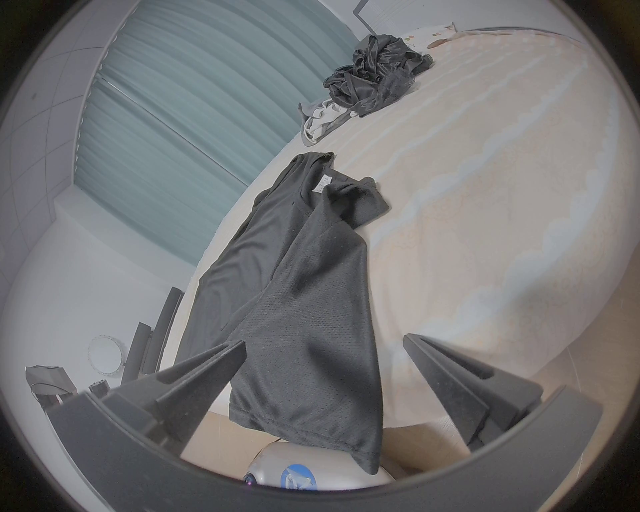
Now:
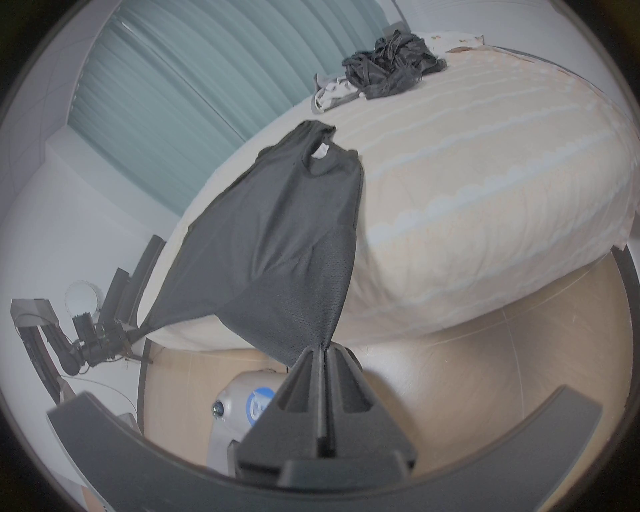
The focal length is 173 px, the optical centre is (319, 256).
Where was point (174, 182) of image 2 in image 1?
[185, 234]
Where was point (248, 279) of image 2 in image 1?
[254, 381]
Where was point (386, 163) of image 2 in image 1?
[420, 192]
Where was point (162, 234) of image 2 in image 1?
[180, 286]
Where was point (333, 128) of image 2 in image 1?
[331, 155]
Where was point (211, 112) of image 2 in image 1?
[209, 163]
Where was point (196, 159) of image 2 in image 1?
[203, 209]
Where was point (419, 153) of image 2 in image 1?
[464, 169]
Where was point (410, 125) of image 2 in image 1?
[429, 132]
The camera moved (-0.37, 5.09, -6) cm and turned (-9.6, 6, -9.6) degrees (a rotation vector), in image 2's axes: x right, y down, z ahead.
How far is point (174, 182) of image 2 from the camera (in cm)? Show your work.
Match in image 1: (185, 234)
Lens distortion: too large to triangulate
Estimated depth ≈ 170.5 cm
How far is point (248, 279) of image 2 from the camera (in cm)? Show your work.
Match in image 1: (254, 381)
Lens distortion: too large to triangulate
Estimated depth ≈ 19.8 cm
